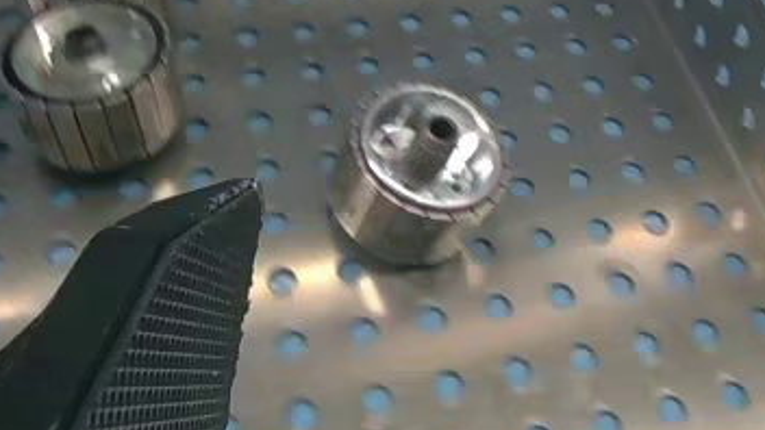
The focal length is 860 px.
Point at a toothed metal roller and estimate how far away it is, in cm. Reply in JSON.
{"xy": [418, 172], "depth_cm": 22.3}
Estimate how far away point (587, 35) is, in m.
0.31
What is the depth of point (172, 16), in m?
0.28
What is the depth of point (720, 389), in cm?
22.8
